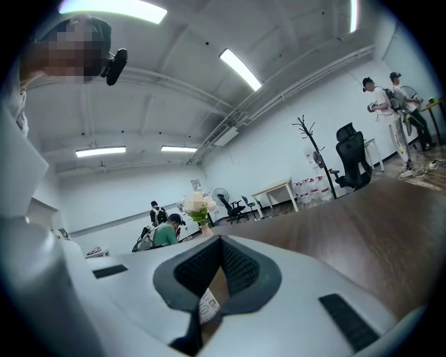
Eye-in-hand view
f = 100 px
(1) between the spot at (230, 139) and the spot at (174, 106) which is further from camera
Solution: the spot at (230, 139)
(2) Find the depth of the spot at (223, 136). (Unit: feet)
Solution: about 10.6 feet
(3) Let me know whether the spot at (145, 190) is farther from the camera than 5 feet.
Solution: yes
(4) How far away from the viewer does the spot at (230, 158) sit, in feet?
Solution: about 12.7 feet
(5) What's the depth of the spot at (154, 180) in this frame, in feet?
Solution: about 10.8 feet
(6) distance the spot at (174, 106) and the spot at (230, 139)
(Unit: feet)
Solution: about 6.8 feet
(7) distance the spot at (230, 158) and the spot at (206, 190)
(Unit: feet)
Solution: about 6.0 feet
